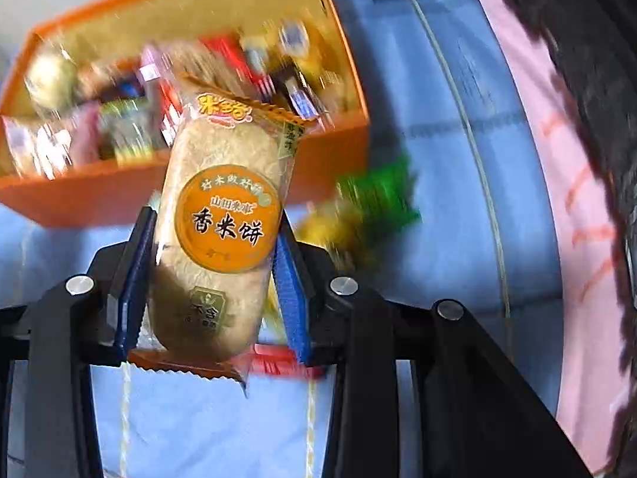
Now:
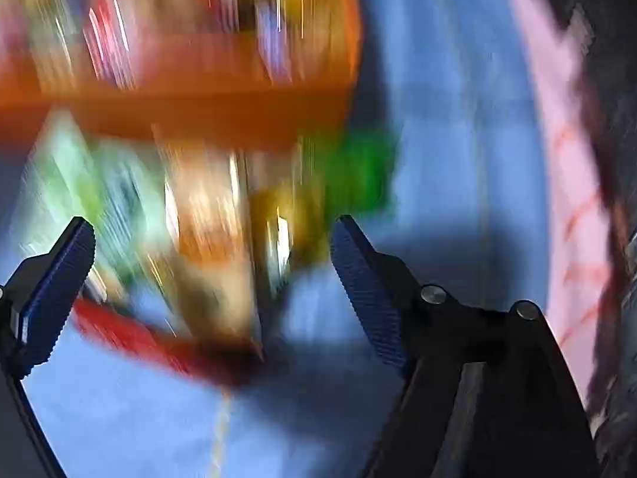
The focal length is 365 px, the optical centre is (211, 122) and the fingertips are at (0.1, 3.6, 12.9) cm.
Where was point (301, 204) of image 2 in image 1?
[344, 226]
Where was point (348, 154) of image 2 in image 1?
[373, 178]
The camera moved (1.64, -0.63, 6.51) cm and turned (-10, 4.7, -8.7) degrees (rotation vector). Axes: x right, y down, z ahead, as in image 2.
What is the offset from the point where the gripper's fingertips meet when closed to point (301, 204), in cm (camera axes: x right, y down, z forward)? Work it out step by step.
In image 1: (344, 226)
Lens distortion: too large to triangulate
Estimated depth: about 18.4 cm
Right of the camera: about 4.7 cm
Down from the camera: about 4.3 cm
From the fingertips = (right, down, depth) - fingertips = (4.7, 4.3, 18.4) - (0.1, 3.6, 12.9) = (4.6, 0.7, 5.5) cm
Between the fingers? no
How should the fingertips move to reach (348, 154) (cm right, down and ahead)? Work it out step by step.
In image 1: (373, 178)
Lens distortion: too large to triangulate
Estimated depth: about 18.1 cm
Right of the camera: about 7.2 cm
Down from the camera: about 1.7 cm
From the fingertips = (right, down, depth) - fingertips = (7.2, 1.7, 18.1) - (0.1, 3.6, 12.9) = (7.1, -1.9, 5.2) cm
Between the fingers? no
